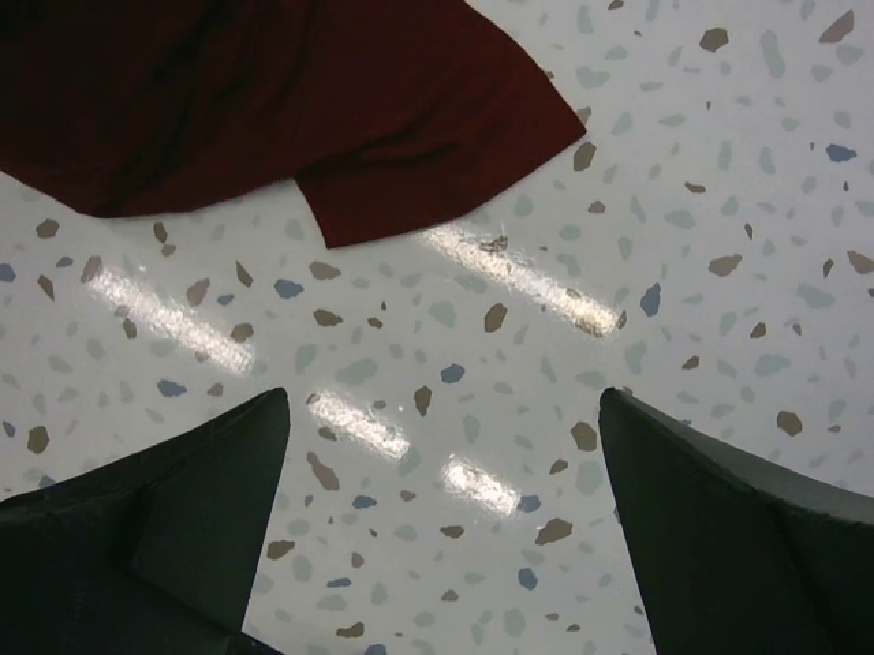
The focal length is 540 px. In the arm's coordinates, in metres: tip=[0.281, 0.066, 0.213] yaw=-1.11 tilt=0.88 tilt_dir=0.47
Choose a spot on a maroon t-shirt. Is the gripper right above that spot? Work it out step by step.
Maroon t-shirt: at (273, 109)
Where the gripper would land: (447, 364)
Gap right in the image: about -0.111 m
Gap up in the image: about 0.161 m
Image right, in the arm's axes = (cos(yaw), sin(yaw)) = (cos(-1.11), sin(-1.11)) = (0.445, -0.896)
Image up, in the arm's axes = (-sin(yaw), cos(yaw)) = (0.896, 0.445)
Move = gap right * image right + gap up * image up = -0.111 * (0.445, -0.896) + 0.161 * (0.896, 0.445) = (0.095, 0.171) m
Target = tip + move = (0.281, 0.066) + (0.095, 0.171) = (0.376, 0.237) m
Length of the move = sqrt(0.095^2 + 0.171^2) = 0.196 m
Lined up (within 0.02 m)? 0.196 >= 0.02, so no
